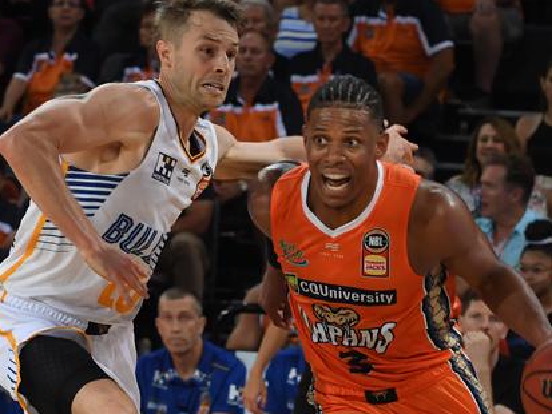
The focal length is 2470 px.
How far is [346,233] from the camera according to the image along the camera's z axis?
895 centimetres

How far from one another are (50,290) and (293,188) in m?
0.98

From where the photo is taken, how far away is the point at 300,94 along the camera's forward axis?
17994 mm

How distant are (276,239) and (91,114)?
103 cm

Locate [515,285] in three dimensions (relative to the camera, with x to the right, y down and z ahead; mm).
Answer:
(832, 272, 8582)

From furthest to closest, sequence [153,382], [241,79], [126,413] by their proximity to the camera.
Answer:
[241,79] > [153,382] > [126,413]

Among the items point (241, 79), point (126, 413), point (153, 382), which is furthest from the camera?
point (241, 79)

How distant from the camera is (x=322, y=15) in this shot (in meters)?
17.6

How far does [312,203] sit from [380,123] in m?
0.42

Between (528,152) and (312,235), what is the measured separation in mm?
8311

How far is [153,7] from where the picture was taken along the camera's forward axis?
18663 millimetres

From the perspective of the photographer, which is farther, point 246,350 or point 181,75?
point 246,350

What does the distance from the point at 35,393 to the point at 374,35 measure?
33.0 feet

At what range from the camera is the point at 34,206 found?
9.22m

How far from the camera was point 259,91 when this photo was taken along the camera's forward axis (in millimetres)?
17483

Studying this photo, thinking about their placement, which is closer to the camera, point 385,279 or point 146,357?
point 385,279

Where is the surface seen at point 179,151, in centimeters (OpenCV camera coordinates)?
(-36, -21, 918)

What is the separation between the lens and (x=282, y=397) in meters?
13.8

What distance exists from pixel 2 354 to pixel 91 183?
725 mm

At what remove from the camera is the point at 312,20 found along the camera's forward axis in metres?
18.7

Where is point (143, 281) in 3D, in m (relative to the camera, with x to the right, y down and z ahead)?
(-0.45, 0.25, 8.36)

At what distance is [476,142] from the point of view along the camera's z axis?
16.3 metres

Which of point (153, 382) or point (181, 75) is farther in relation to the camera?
point (153, 382)
